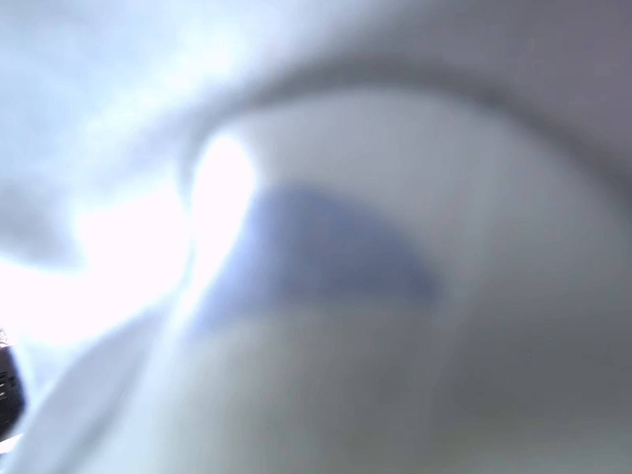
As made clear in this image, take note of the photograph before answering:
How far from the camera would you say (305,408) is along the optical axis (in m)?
0.072

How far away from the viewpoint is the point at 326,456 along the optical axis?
58 millimetres

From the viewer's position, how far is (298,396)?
77 mm

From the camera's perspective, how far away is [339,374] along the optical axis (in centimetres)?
8.1

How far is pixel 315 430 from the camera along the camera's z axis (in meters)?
0.065

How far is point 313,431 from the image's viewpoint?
0.214 ft
